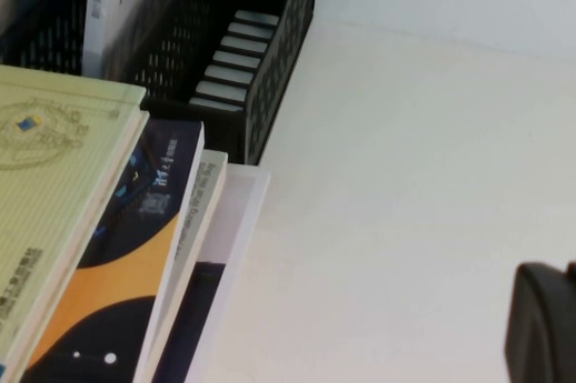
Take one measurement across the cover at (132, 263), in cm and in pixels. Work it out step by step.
Actual span ≈ 4.4 cm
Opposite edges: (90, 242), (167, 280)
Apparent span = sqrt((167 - 90)^2 + (280 - 242)^2) = 86 px
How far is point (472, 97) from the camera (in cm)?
59.3
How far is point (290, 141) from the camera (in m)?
0.534
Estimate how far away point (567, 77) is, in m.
0.624
